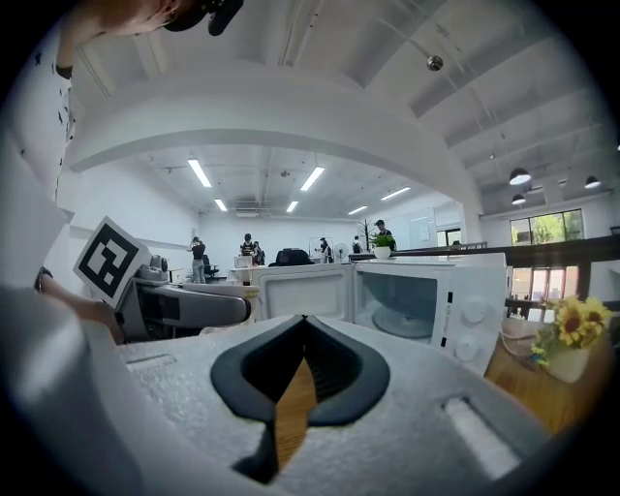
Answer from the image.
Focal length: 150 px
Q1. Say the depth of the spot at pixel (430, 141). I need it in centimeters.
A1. 207.6

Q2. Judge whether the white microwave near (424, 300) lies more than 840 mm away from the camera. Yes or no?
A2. No

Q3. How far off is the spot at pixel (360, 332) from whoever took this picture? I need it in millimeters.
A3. 78

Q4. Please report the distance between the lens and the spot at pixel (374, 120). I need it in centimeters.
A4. 156.7

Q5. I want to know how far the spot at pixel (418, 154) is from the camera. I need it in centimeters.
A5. 187.3

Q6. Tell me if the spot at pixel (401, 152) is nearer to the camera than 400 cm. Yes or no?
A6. Yes

